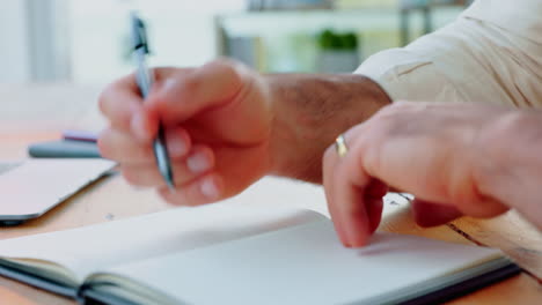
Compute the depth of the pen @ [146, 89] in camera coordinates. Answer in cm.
82.9 centimeters
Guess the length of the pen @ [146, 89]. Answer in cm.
12.7 centimeters
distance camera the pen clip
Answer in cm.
87.6 centimeters
